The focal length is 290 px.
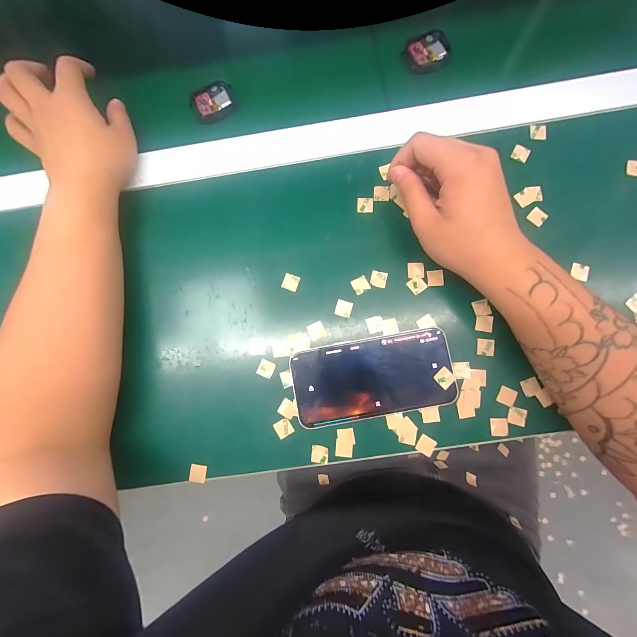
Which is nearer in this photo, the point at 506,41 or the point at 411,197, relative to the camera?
the point at 411,197

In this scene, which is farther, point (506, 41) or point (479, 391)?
point (506, 41)

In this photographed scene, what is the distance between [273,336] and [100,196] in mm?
206

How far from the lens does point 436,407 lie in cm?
26.4

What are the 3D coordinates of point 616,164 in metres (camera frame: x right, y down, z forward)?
(0.302, -0.156, 0.292)

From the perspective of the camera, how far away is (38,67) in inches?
11.18

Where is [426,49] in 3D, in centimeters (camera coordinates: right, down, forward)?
(11.6, -28.9, 31.0)

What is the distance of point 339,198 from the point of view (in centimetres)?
29.3

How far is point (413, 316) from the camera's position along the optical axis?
27.6cm

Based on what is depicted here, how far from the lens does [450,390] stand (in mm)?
258

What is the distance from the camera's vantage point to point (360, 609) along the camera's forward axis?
181 millimetres

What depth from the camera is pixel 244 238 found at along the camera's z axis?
0.29m

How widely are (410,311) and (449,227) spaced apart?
0.280 ft

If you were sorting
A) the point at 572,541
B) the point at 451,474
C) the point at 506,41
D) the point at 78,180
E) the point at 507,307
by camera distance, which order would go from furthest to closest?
the point at 572,541 → the point at 506,41 → the point at 451,474 → the point at 78,180 → the point at 507,307

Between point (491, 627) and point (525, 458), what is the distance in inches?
13.72

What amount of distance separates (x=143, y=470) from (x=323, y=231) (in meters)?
0.28

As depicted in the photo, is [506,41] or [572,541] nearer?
[506,41]

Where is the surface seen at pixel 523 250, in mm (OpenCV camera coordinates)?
(156, -51, 220)

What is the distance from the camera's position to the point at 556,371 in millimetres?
225

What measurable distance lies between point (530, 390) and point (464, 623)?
18.3 centimetres

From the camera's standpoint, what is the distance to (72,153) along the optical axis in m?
0.26

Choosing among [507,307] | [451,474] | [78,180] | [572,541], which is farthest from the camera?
[572,541]

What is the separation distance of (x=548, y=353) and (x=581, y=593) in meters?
1.23
